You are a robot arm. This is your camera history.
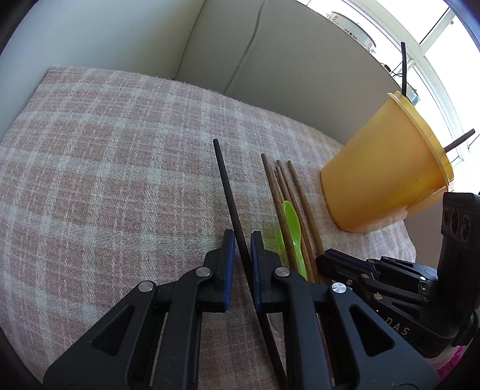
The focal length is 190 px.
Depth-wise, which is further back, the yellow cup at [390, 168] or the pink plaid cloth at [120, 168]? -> The yellow cup
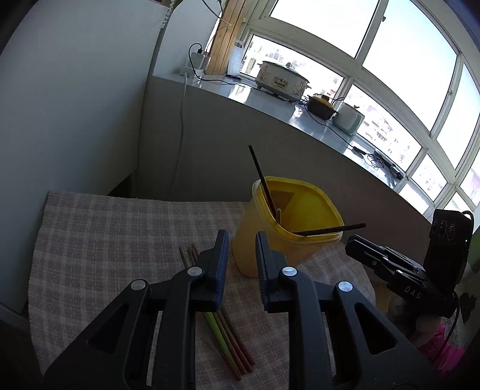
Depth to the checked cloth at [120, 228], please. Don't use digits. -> Twenty-five centimetres
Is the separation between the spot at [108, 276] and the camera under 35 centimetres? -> Yes
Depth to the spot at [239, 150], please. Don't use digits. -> Forty-five centimetres
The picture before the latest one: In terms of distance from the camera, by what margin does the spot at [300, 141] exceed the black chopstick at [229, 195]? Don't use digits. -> Ten centimetres
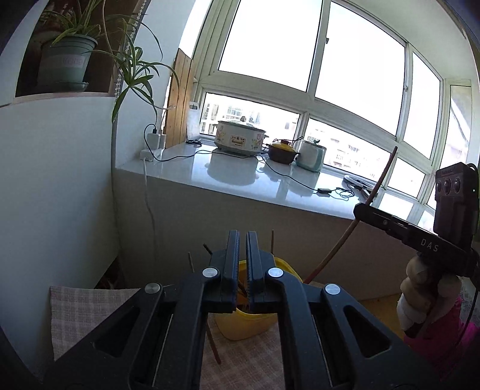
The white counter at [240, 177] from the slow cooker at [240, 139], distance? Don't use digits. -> Thirty-three centimetres
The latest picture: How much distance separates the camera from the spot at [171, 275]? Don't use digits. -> Fifty-five centimetres
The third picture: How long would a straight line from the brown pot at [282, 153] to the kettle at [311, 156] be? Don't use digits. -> Sixteen centimetres
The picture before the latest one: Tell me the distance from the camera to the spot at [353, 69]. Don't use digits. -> Seventy-eight centimetres
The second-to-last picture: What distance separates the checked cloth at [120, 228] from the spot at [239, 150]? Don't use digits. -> Thirty-two centimetres
